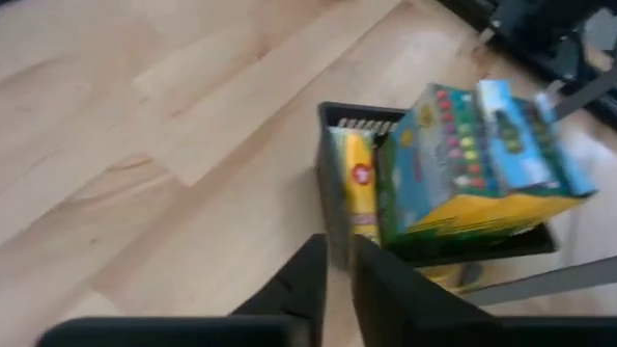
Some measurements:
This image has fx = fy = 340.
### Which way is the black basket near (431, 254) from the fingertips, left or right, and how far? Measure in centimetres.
Maybe 7.1 cm to the right.

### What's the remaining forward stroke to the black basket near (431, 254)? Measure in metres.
Something like 0.103 m.

